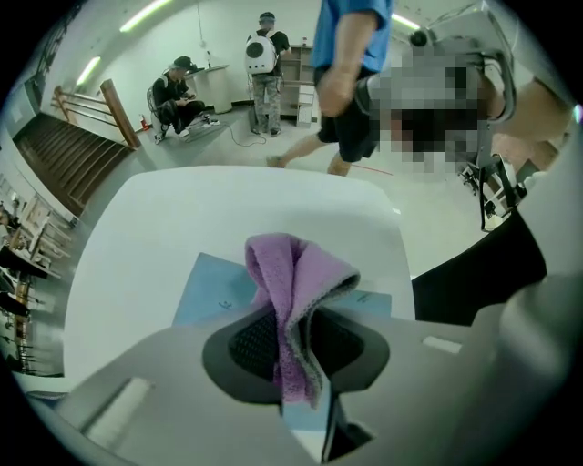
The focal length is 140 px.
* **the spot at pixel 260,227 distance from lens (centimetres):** 16.6
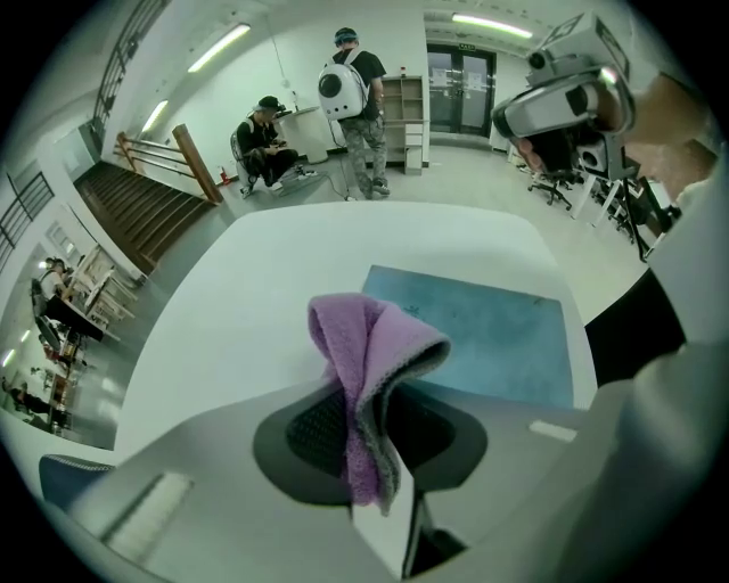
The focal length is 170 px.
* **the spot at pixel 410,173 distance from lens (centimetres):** 200.9
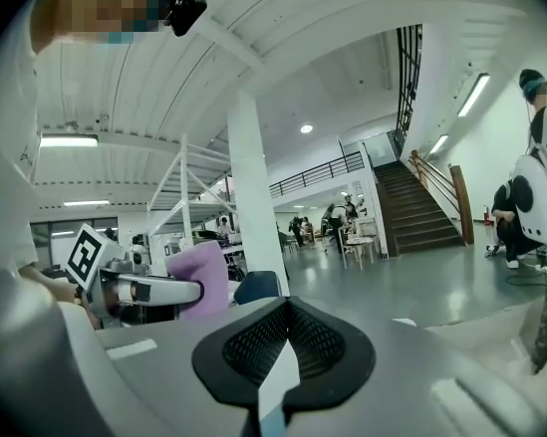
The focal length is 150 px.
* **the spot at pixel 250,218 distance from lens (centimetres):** 123.4
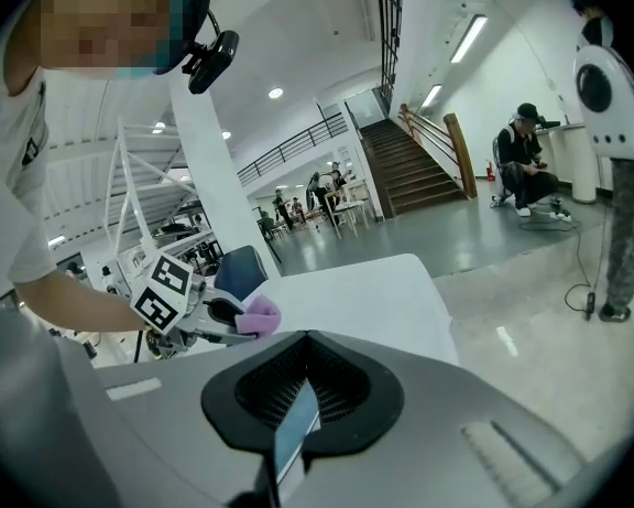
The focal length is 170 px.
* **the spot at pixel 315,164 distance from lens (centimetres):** 601.7
